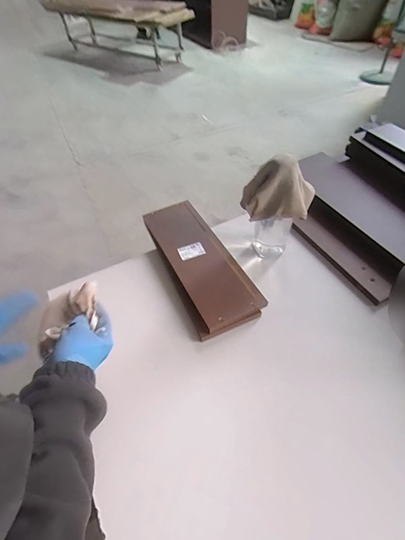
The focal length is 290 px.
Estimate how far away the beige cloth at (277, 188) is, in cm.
59.0
